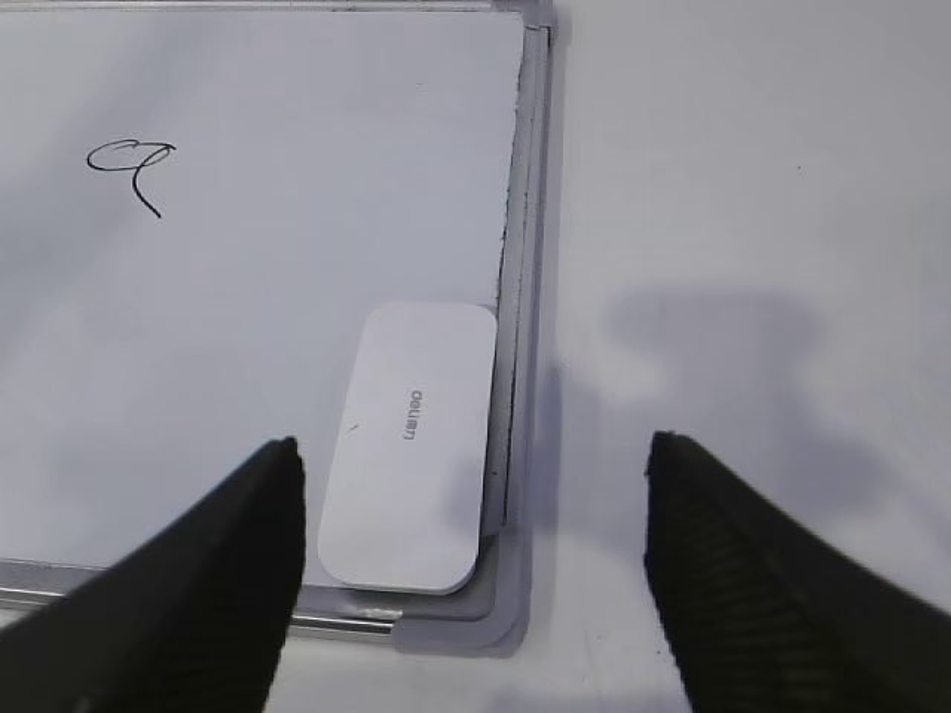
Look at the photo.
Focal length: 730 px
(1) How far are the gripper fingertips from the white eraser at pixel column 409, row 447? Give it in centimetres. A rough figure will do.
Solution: Roughly 18 centimetres.
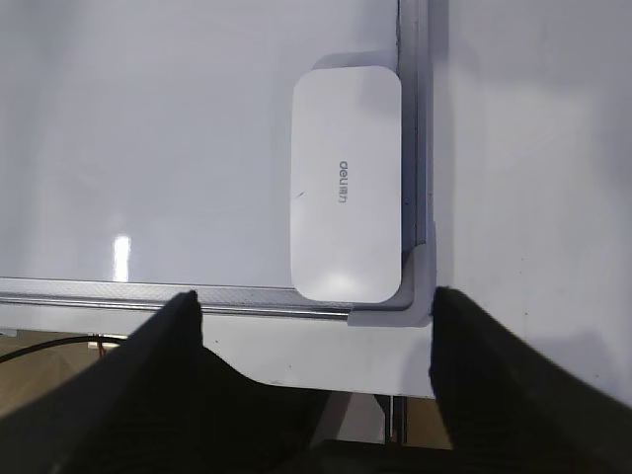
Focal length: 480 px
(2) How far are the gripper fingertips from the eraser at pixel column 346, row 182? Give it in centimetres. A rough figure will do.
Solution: Roughly 16 centimetres.
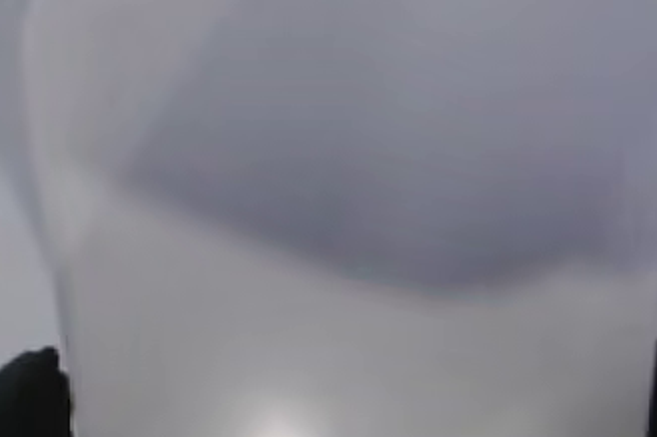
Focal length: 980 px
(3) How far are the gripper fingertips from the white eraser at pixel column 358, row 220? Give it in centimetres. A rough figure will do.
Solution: Roughly 3 centimetres.
